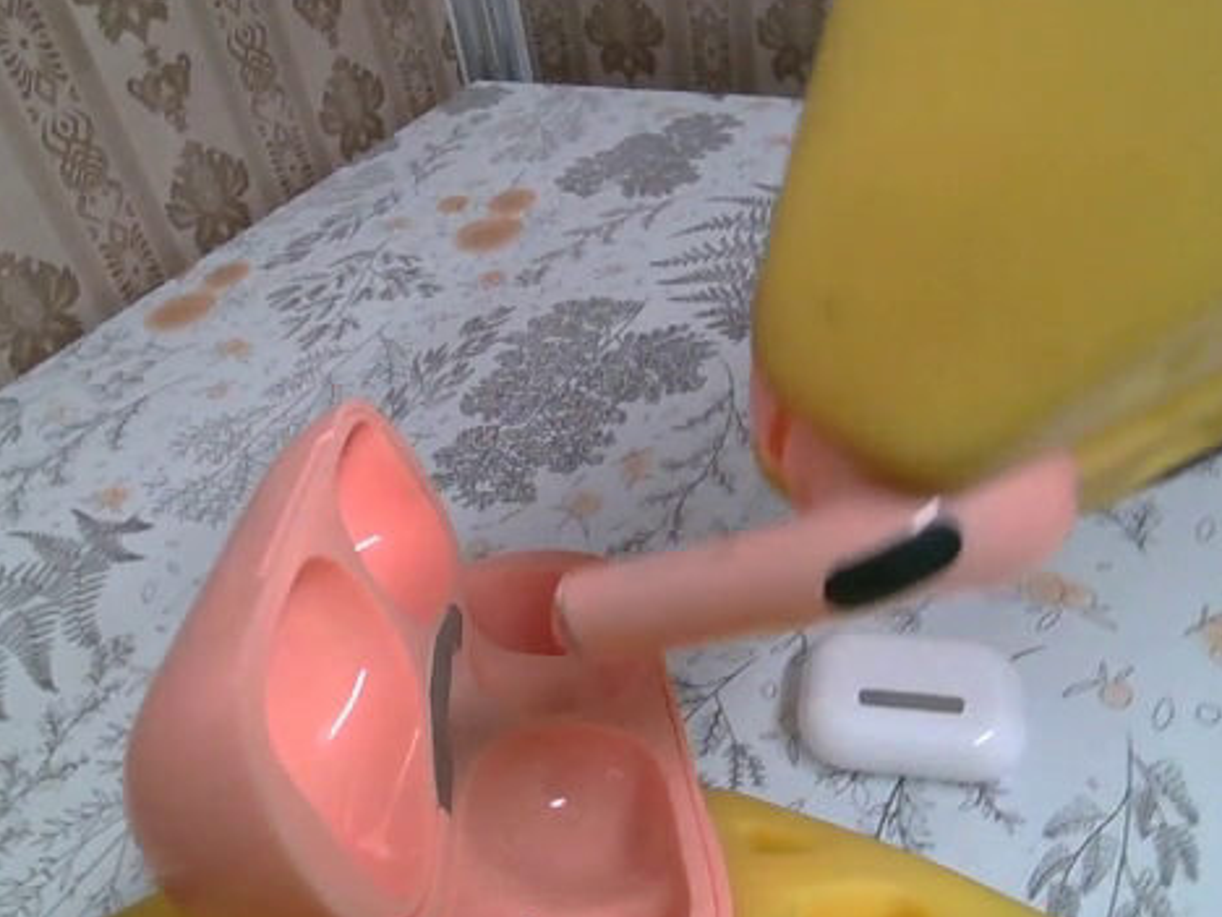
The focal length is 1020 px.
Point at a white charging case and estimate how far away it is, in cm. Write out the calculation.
Position in the image: (925, 709)
Edges: (799, 696), (1025, 718)
Size in pixels = √((1025 - 799)² + (718 - 696)²) = 227 px
Actual size ≈ 5.9 cm
Depth = focal length · actual size / size in pixels = 1020 · 5.9 / 227 = 26.5 cm
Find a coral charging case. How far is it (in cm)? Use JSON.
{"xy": [374, 761], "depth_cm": 6.8}
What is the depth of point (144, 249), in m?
0.62
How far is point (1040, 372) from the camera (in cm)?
4.9
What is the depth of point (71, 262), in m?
0.58
